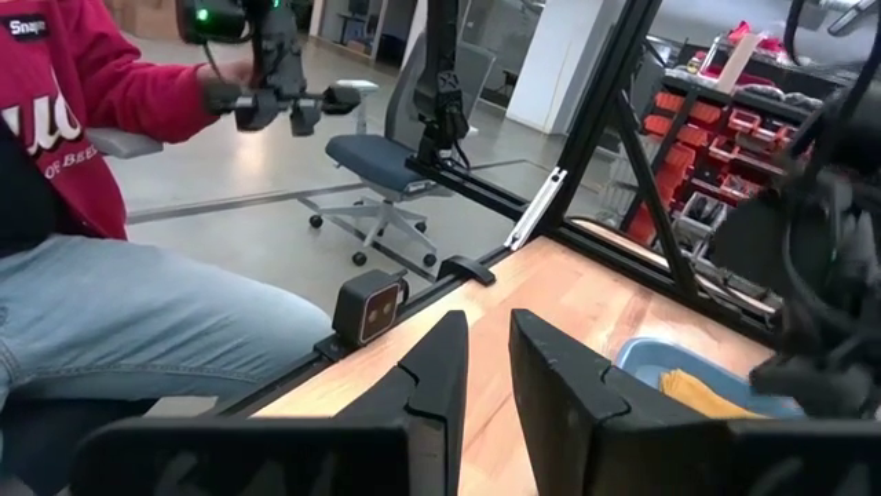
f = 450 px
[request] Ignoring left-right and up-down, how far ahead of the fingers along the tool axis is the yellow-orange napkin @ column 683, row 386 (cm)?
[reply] about 25 centimetres
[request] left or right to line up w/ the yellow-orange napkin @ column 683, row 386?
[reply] right
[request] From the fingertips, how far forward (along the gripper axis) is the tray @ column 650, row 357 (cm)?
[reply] about 29 centimetres
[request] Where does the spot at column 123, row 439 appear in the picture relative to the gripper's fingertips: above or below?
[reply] below
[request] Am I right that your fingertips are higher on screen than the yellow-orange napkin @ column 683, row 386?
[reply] yes
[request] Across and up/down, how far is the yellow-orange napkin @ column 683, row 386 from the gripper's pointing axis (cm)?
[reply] 21 centimetres right and 21 centimetres down
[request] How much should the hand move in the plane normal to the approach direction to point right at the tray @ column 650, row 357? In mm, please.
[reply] 198 millimetres right and 201 millimetres down
